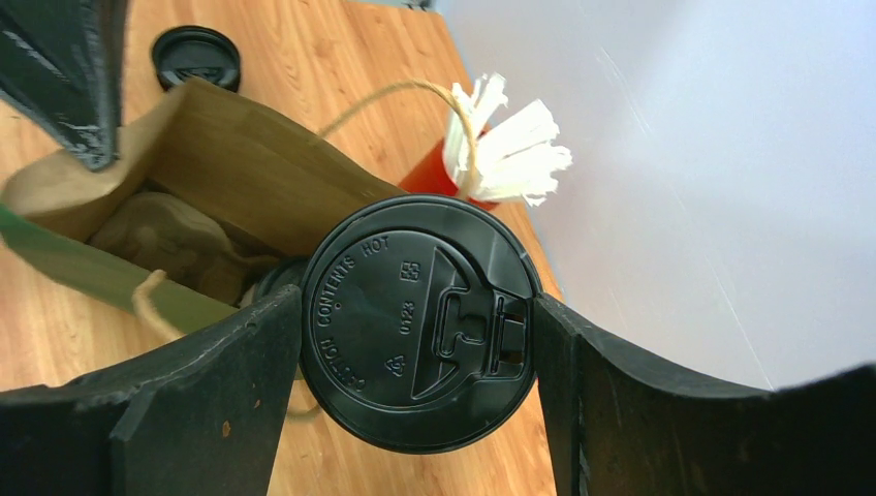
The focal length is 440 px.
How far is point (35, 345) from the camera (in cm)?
37.9
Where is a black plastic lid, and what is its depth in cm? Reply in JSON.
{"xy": [417, 367], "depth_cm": 14.0}
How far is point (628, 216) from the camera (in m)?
0.629
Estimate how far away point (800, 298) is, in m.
0.489
